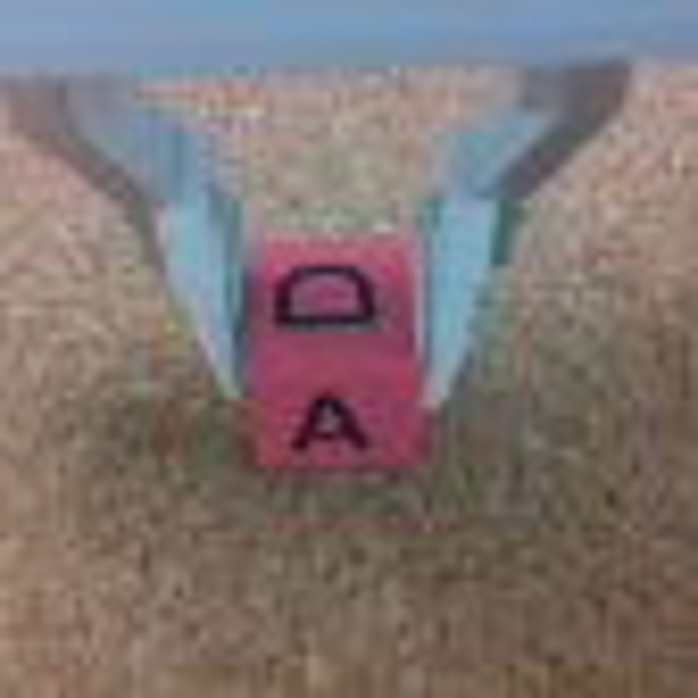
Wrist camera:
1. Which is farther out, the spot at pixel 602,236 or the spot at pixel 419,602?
the spot at pixel 602,236
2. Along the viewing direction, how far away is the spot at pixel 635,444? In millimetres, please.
approximately 194 millimetres
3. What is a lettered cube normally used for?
Playing and learning letters
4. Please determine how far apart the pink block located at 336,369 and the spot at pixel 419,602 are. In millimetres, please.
approximately 49 millimetres
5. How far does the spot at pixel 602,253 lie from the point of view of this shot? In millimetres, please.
approximately 228 millimetres
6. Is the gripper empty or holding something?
Holding something
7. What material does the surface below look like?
Cork
